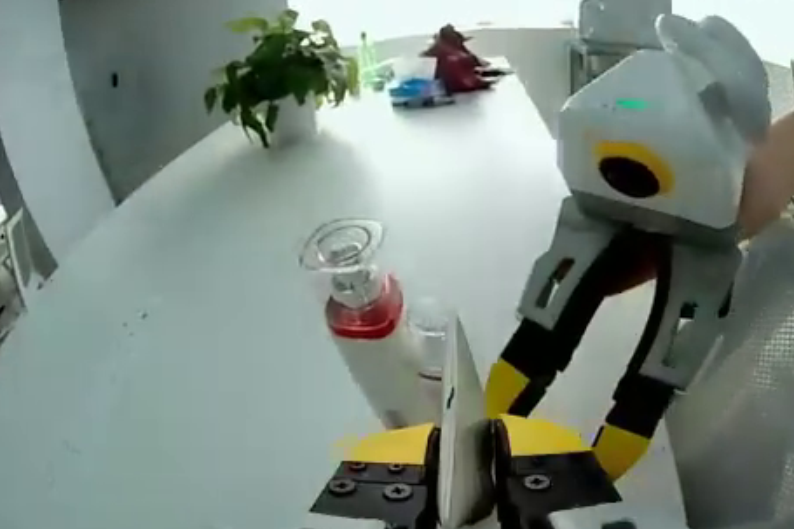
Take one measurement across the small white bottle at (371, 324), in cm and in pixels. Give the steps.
Real size ≈ 4.0 cm
Edges: (332, 338), (404, 314)
Apparent size = √((404 − 332)² + (338 − 314)²) = 76 px
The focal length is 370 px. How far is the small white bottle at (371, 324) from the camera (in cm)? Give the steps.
Depth = focal length × real size / apparent size = 370 × 4.0 / 76 = 19.5 cm
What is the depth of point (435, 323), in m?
0.19
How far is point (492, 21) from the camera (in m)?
1.99
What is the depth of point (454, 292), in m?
0.37
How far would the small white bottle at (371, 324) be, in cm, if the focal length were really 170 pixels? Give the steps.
Depth = focal length × real size / apparent size = 170 × 4.0 / 76 = 8.9 cm
